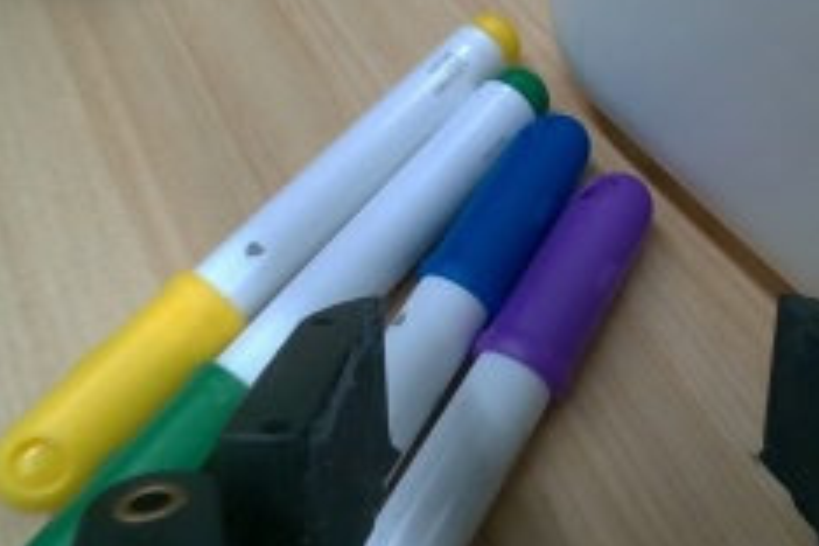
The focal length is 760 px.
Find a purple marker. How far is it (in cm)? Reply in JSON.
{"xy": [533, 344], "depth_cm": 12.8}
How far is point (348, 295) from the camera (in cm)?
13.7
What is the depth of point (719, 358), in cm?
14.2
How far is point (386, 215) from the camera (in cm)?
14.3
